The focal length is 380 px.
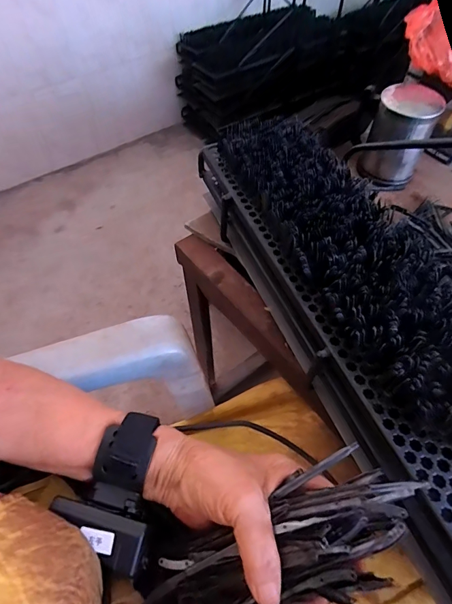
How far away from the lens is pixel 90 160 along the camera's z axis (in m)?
1.438

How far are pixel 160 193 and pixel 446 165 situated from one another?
93.9 cm

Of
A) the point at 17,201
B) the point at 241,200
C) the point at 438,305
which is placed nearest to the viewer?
the point at 438,305

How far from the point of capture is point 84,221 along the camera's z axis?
49.45 inches

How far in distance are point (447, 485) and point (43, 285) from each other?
3.598 ft

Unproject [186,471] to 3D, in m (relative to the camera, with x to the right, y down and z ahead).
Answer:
(-0.026, 0.109, 0.252)

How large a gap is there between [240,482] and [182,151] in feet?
4.491

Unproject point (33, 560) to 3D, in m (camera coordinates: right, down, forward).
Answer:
(-0.104, 0.138, 0.208)

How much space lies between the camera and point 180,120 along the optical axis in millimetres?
1497

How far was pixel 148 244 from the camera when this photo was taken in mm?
1131

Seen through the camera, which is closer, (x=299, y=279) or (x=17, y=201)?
(x=299, y=279)

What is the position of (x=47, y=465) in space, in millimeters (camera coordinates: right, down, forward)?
(-122, 111, 263)

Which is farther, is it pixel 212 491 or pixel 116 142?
pixel 116 142

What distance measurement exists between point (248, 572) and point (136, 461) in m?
0.091

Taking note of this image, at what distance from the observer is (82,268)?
1107 mm

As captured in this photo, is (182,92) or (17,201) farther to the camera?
(182,92)

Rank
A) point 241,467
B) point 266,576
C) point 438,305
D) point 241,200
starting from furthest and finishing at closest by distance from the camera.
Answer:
point 241,200, point 438,305, point 241,467, point 266,576

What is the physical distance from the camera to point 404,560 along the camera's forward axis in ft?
1.137

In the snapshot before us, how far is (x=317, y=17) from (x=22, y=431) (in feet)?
4.760

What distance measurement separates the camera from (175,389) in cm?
38.8

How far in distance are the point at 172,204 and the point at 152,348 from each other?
0.988 m

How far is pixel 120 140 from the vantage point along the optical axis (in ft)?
4.878

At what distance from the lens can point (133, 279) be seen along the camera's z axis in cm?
111.5
